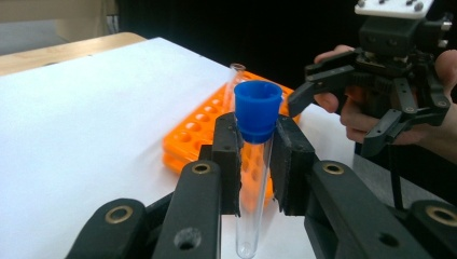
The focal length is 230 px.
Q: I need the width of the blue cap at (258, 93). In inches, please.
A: Approximately 0.7 in.
